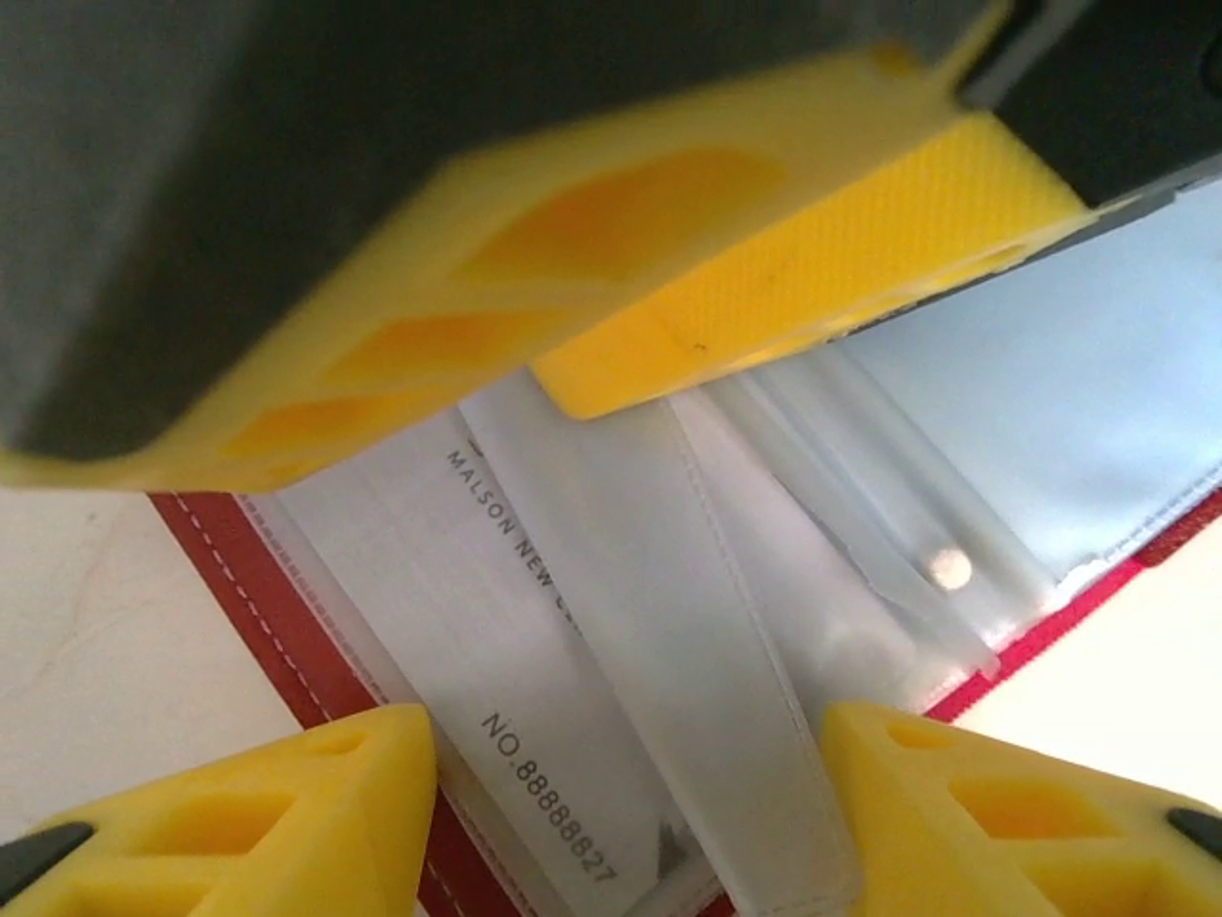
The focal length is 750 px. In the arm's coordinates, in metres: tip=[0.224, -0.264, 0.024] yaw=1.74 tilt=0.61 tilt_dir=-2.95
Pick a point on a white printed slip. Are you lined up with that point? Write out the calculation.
White printed slip: pixel (516, 725)
Where the gripper would land if lowered straight down: (625, 727)
Error right in the image ≈ -0.015 m
Error up in the image ≈ 0.001 m
Image right, in the arm's axes = (cos(yaw), sin(yaw)) = (cos(1.74), sin(1.74)) = (-0.168, 0.986)
Image up, in the arm's axes = (-sin(yaw), cos(yaw)) = (-0.986, -0.168)
Move = error right * image right + error up * image up = -0.015 * (-0.168, 0.986) + 0.001 * (-0.986, -0.168) = (0.002, -0.015) m
Target = tip + move = (0.224, -0.264) + (0.002, -0.015) = (0.226, -0.279) m
Length of the move = sqrt(0.002^2 + (-0.015)^2) = 0.015 m
Lined up (within 0.02 m)? 0.015 < 0.02, so yes
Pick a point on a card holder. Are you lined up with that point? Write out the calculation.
Card holder: pixel (228, 556)
Where the gripper would land if lowered straight down: (625, 727)
Error right in the image ≈ -0.058 m
Error up in the image ≈ 0.024 m
Image right, in the arm's axes = (cos(yaw), sin(yaw)) = (cos(1.74), sin(1.74)) = (-0.168, 0.986)
Image up, in the arm's axes = (-sin(yaw), cos(yaw)) = (-0.986, -0.168)
Move = error right * image right + error up * image up = -0.058 * (-0.168, 0.986) + 0.024 * (-0.986, -0.168) = (-0.014, -0.061) m
Target = tip + move = (0.224, -0.264) + (-0.014, -0.061) = (0.210, -0.325) m
Length of the move = sqrt((-0.014)^2 + (-0.061)^2) = 0.063 m
Lined up (within 0.02 m)? 0.063 >= 0.02, so no
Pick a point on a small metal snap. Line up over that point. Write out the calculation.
Small metal snap: pixel (942, 562)
Where the gripper would land if lowered straight down: (625, 727)
Error right in the image ≈ 0.044 m
Error up in the image ≈ 0.021 m
Image right, in the arm's axes = (cos(yaw), sin(yaw)) = (cos(1.74), sin(1.74)) = (-0.168, 0.986)
Image up, in the arm's axes = (-sin(yaw), cos(yaw)) = (-0.986, -0.168)
Move = error right * image right + error up * image up = 0.044 * (-0.168, 0.986) + 0.021 * (-0.986, -0.168) = (-0.028, 0.040) m
Target = tip + move = (0.224, -0.264) + (-0.028, 0.040) = (0.196, -0.224) m
Length of the move = sqrt((-0.028)^2 + 0.040^2) = 0.049 m
Lined up to begin with (within 0.02 m)? 0.049 >= 0.02, so no
